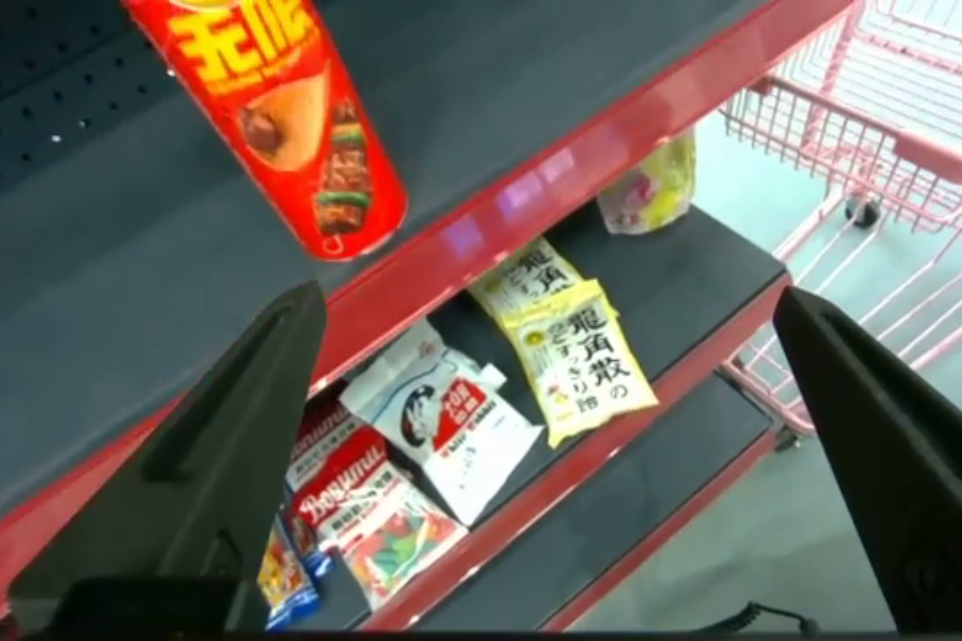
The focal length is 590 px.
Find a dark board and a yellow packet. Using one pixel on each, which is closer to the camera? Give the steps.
Dark board: at (102, 305), depth ≈ 35.6 cm
Yellow packet: at (588, 364), depth ≈ 70.1 cm
Comparison: 35.6 < 70.1
Answer: dark board
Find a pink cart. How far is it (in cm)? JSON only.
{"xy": [914, 146], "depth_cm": 55.7}
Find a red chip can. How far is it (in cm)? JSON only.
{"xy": [291, 132], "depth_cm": 25.6}
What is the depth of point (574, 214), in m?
0.858
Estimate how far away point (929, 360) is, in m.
1.141
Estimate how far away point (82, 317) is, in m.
0.354
